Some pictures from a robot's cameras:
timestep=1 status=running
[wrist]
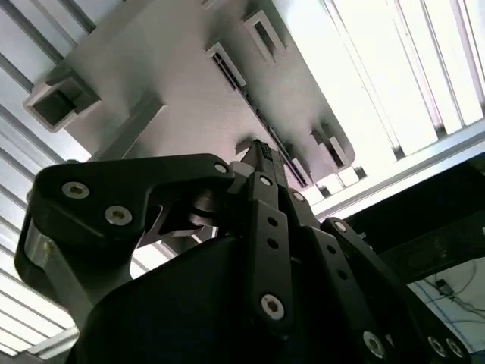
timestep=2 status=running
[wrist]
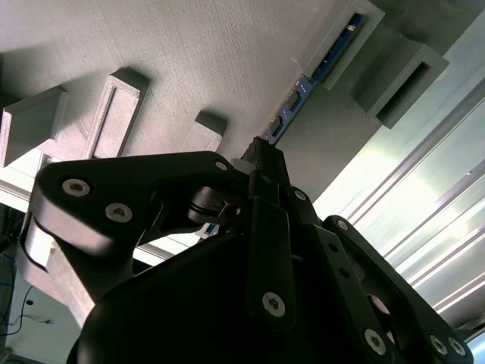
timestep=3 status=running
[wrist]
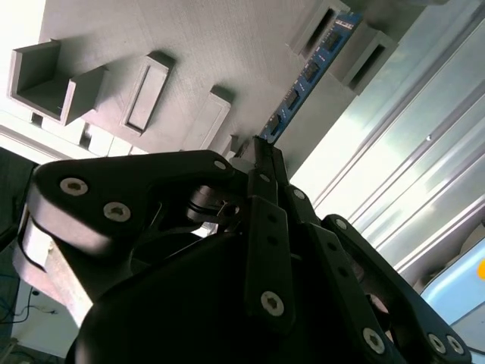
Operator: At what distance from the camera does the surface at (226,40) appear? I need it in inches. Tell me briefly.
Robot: It's roughly 7.6in from the lens.
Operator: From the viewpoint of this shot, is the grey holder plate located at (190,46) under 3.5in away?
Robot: No
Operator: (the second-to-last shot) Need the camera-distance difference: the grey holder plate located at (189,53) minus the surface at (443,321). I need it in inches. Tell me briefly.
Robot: The grey holder plate located at (189,53) is 2.2in farther back.
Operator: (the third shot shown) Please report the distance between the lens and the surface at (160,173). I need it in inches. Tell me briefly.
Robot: The depth is 3.8in.
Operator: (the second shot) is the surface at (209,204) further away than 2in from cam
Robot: Yes
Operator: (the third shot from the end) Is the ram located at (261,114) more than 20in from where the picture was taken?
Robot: No
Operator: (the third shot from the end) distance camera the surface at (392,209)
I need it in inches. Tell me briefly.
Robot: It's about 43.9in away.
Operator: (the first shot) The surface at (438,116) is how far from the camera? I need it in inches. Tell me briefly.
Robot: Roughly 10.5in from the viewpoint.
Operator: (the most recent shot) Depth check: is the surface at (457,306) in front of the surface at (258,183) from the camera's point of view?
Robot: No
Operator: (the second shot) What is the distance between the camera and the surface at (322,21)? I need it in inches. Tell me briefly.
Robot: I'd estimate 5.4in.
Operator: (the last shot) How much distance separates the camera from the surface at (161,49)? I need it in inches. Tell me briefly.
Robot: Roughly 7.8in from the viewpoint.
